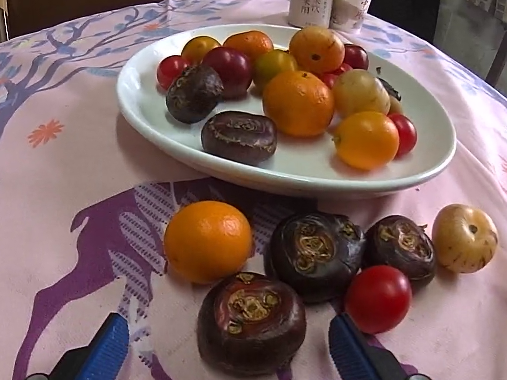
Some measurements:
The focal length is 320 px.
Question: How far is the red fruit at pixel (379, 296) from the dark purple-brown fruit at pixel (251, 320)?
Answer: 2.0 inches.

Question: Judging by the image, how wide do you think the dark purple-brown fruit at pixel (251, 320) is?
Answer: 1.6 inches.

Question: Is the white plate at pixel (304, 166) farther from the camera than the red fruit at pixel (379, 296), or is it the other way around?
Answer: The white plate.

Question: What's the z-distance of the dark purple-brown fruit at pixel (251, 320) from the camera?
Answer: 4.5 inches.

